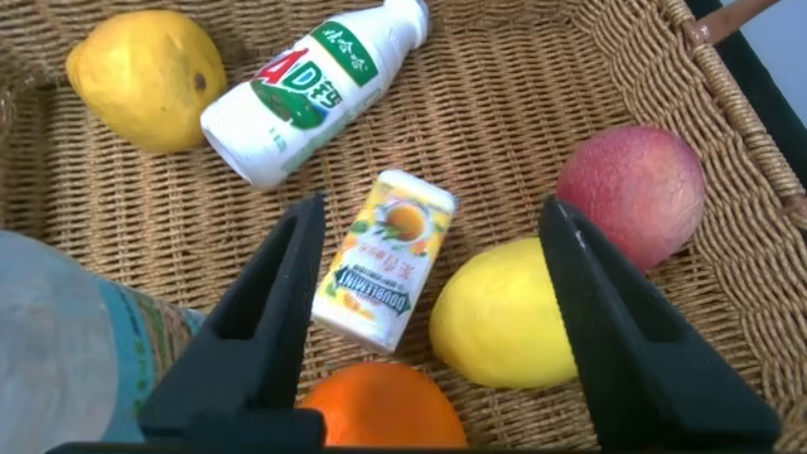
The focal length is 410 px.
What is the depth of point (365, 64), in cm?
21.8
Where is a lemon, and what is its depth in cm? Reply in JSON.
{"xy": [506, 314], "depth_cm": 16.4}
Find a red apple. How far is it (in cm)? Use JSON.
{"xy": [631, 189], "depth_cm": 18.3}
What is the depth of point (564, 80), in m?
0.28
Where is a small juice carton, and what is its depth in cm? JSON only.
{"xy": [383, 257], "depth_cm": 18.4}
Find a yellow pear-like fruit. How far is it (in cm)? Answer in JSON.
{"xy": [144, 76], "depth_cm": 19.2}
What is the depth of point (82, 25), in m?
0.23
